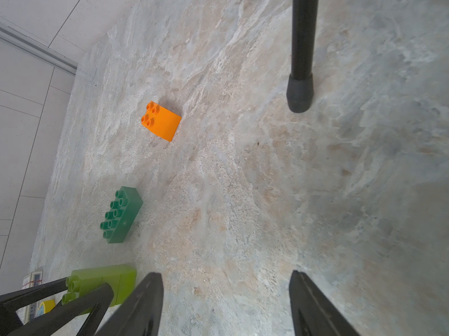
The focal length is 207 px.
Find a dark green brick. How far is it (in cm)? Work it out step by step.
Pixel: (120, 215)
Endpoints: (109, 209), (133, 221)
Span in pixels = √((133 − 109)² + (221 − 209)²) = 27 px
Real span ≈ 3.5 cm
Distance = focal length × real span / span in pixels = 207 × 3.5 / 27 = 26.8 cm
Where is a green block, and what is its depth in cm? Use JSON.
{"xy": [105, 281], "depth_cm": 22.4}
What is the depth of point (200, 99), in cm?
24.1
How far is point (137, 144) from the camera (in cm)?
31.2
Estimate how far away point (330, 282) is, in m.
0.127
